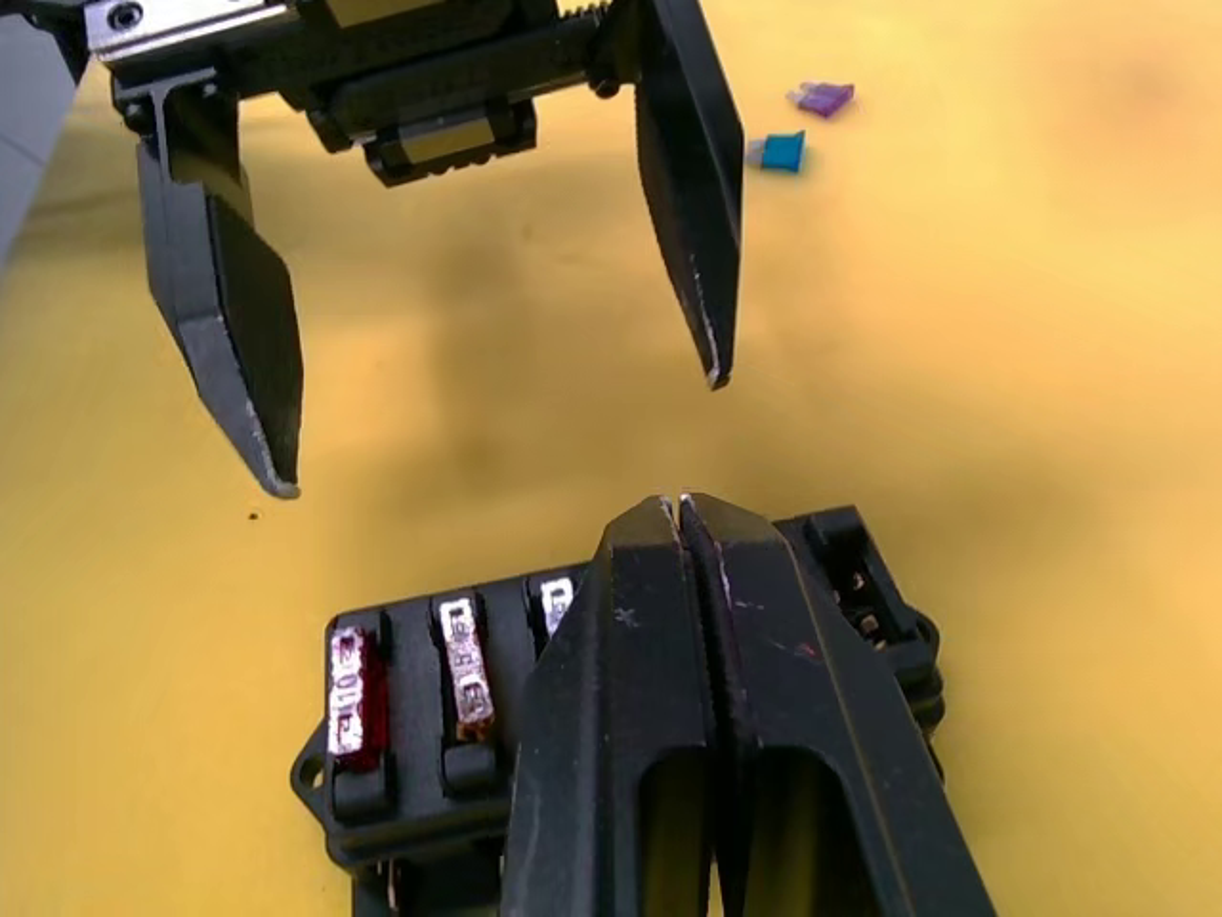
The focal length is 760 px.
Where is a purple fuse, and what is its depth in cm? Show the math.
Pixel: (825, 100)
Opposite edges: (791, 100), (848, 100)
Apparent size = 848 - 791 = 57 px
Real size ≈ 1.9 cm
Distance from the camera = focal length × real size / apparent size = 760 × 1.9 / 57 = 25.3 cm
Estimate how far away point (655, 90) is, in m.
0.126
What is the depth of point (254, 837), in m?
0.119
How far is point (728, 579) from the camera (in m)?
0.072
